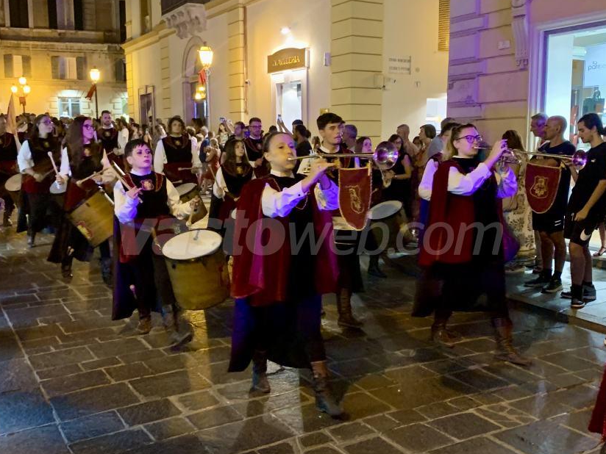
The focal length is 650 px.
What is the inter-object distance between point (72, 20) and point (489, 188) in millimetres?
40071

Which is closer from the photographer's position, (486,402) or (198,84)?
(486,402)

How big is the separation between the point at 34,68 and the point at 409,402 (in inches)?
1575

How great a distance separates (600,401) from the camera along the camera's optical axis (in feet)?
10.3

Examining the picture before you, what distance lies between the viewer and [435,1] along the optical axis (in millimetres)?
13344

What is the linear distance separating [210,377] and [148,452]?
43.2 inches

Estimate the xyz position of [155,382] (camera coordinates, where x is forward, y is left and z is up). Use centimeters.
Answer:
(459, 104, -110)

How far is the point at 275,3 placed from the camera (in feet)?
49.3

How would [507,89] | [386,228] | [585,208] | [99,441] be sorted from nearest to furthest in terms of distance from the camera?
[99,441] < [585,208] < [386,228] < [507,89]

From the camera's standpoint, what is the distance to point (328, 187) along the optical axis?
420 centimetres

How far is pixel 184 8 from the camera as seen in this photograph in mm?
18715

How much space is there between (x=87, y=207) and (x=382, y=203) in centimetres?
313

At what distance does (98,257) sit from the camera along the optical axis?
29.9 ft

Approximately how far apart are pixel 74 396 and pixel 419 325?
300 centimetres

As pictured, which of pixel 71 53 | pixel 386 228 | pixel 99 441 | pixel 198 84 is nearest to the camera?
pixel 99 441

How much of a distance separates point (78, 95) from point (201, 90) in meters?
25.1

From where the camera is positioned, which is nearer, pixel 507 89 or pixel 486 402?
pixel 486 402

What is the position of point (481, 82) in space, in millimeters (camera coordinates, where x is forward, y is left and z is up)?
(9476, -2609, 2114)

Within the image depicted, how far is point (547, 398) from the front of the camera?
13.9ft

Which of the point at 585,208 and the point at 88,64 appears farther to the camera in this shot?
the point at 88,64

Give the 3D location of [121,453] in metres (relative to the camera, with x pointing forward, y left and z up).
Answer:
(3.58, 1.00, -1.25)

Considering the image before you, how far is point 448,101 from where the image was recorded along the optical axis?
33.3ft

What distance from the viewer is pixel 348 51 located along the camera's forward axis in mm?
12387
